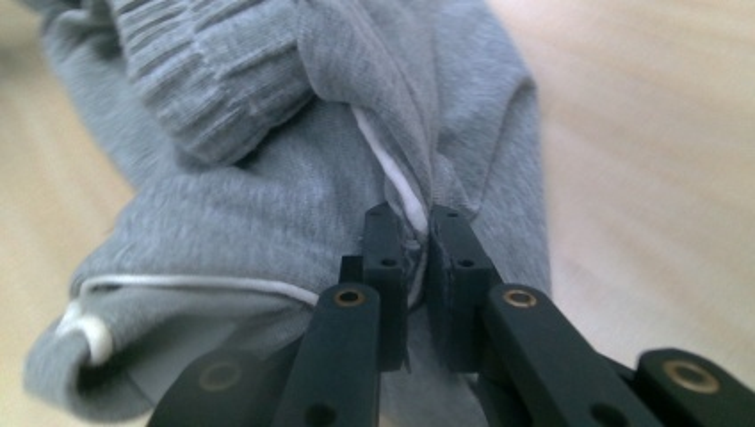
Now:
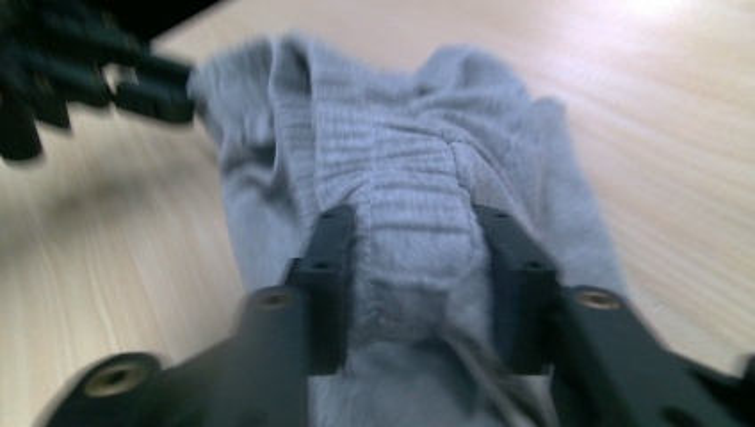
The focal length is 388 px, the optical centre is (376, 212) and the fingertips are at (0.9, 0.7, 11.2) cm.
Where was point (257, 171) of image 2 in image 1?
[74, 13]
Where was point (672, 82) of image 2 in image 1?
out of view
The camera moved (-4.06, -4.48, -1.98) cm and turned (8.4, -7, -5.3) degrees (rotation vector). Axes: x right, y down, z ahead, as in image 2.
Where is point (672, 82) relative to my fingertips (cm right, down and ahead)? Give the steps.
Match in image 1: out of view, so can't triangulate
Depth by eye ≈ 21.5 cm
Right of the camera ≈ 16.6 cm
Down from the camera ≈ -7.3 cm
From the fingertips = (right, down, depth) - fingertips = (16.6, -7.3, 21.5) - (0.9, 0.7, 11.2) = (15.7, -8.0, 10.3) cm
Between the fingers? no
